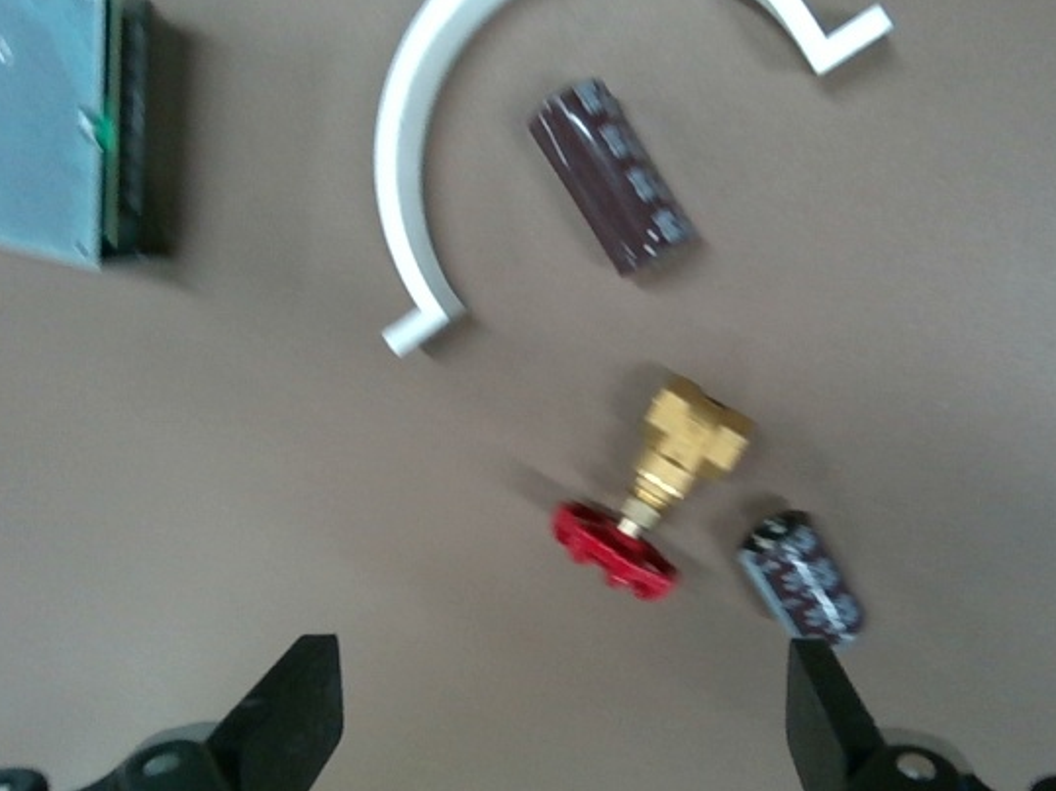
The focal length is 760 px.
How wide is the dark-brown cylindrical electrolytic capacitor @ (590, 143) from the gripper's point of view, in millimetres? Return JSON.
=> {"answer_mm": 28}
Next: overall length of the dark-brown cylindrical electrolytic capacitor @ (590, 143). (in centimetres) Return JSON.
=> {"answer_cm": 6.3}
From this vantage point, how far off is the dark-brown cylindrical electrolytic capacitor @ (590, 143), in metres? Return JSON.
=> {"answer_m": 0.247}
